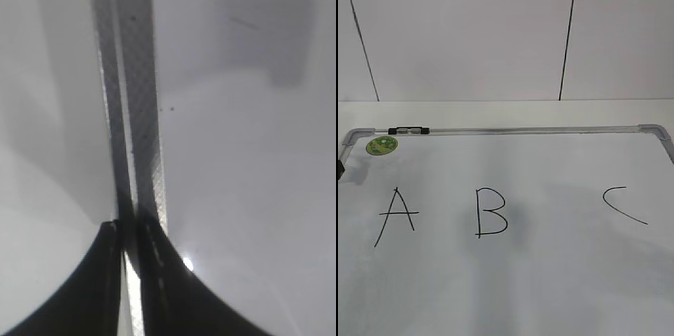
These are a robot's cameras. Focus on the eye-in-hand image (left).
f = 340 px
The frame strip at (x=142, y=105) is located 5 cm from the end effector's fingertips.
